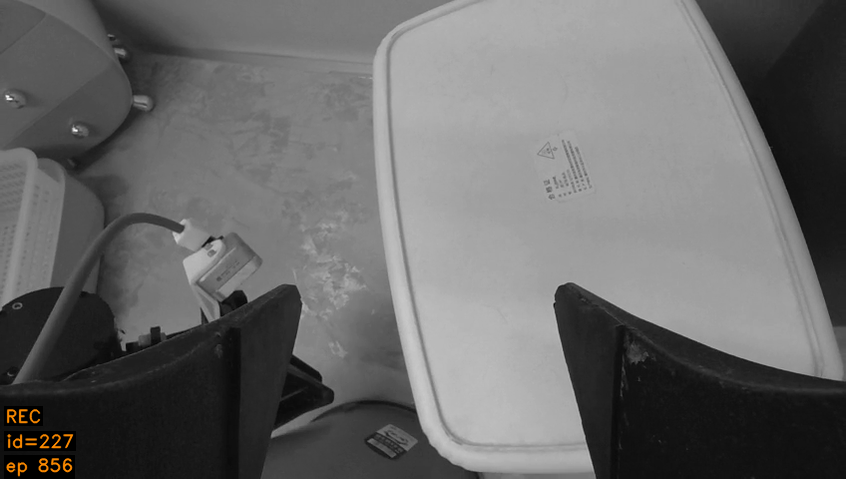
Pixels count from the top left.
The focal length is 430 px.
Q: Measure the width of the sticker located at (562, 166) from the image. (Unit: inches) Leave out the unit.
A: 1.2
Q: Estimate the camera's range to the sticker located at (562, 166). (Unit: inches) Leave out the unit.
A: 11.2
